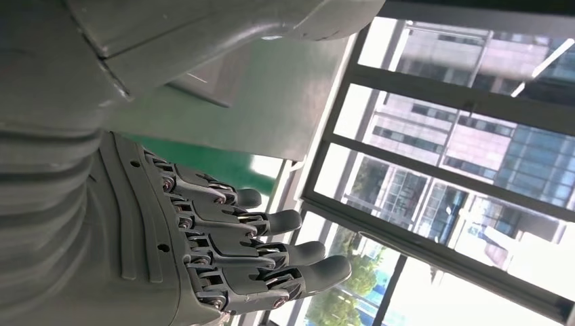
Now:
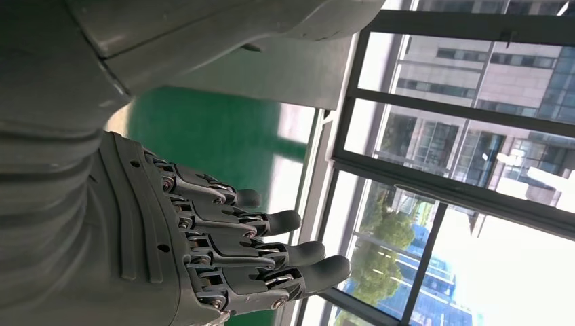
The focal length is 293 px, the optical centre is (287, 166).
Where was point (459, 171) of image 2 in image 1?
[424, 222]
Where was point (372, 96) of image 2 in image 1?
[346, 142]
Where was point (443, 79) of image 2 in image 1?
[416, 132]
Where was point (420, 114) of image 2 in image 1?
[392, 164]
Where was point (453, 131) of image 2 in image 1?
[421, 182]
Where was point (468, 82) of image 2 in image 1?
[437, 138]
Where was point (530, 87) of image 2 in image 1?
[492, 151]
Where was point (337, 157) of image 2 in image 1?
[306, 197]
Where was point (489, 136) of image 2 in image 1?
[453, 191]
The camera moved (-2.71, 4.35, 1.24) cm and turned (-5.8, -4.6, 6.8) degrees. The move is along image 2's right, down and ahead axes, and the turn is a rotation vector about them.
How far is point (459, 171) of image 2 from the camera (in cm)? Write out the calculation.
In image 1: (424, 222)
Lens distortion: small
Corrected for the turn = (424, 222) rotated by (5.8, 4.6, -6.8) degrees = (456, 175)
Shift in y = 175 − 171 = 4 px, too small to triangulate
Depth ≈ 229.4 cm
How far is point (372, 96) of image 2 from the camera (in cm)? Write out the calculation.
In image 1: (346, 142)
Lens distortion: small
Corrected for the turn = (346, 142) rotated by (5.8, 4.6, -6.8) degrees = (367, 103)
Shift in y = 103 − 96 = 7 px, too small to triangulate
Depth ≈ 253.2 cm
